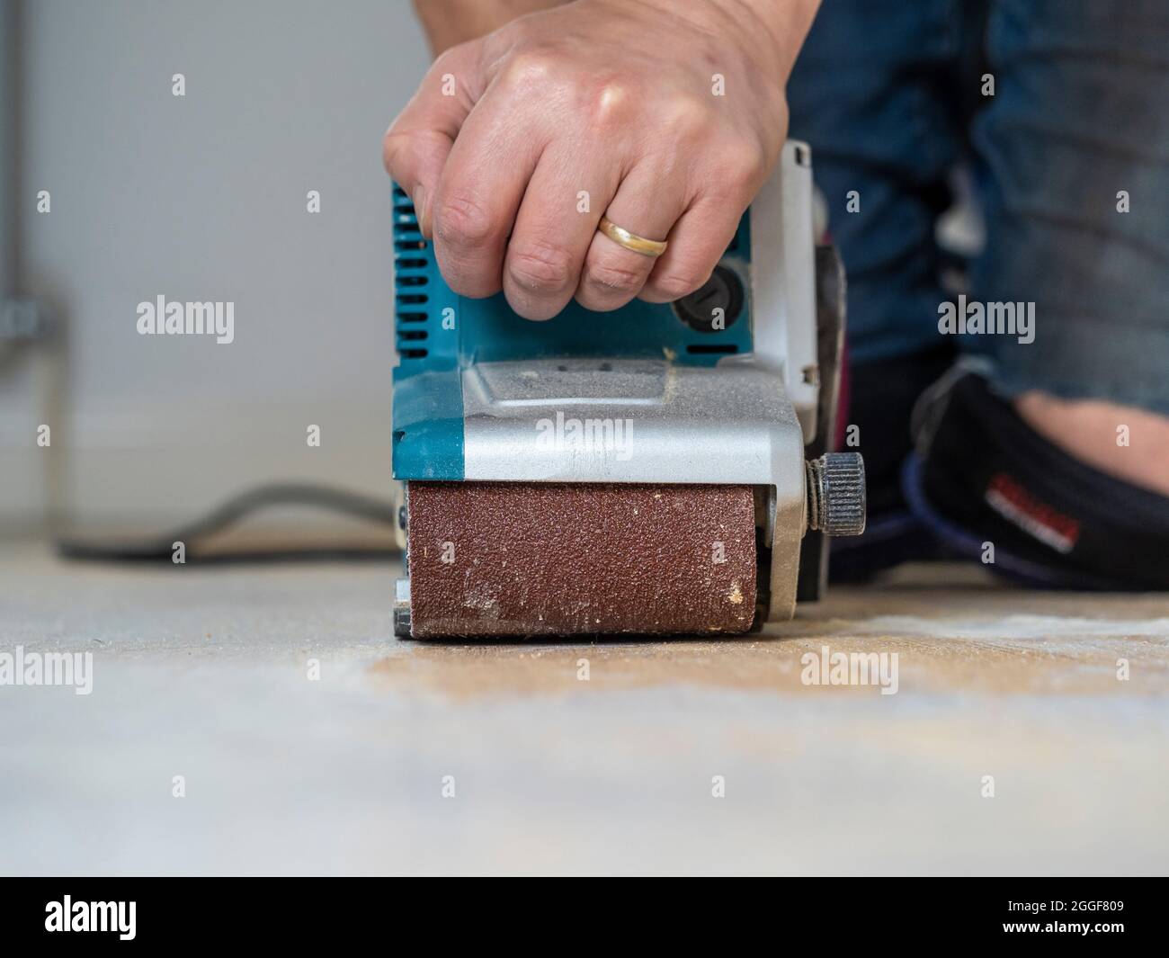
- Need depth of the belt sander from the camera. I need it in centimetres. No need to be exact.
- Relative to the camera, the belt sander sits at a depth of 38 cm.
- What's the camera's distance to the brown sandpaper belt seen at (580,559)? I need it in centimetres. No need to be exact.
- The depth of the brown sandpaper belt seen at (580,559) is 38 cm.
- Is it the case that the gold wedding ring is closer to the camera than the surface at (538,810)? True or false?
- False.
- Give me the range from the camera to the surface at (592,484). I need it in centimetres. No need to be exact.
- The surface at (592,484) sits 38 cm from the camera.
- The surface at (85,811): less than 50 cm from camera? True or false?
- True.
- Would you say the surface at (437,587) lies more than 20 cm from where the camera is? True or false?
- True.
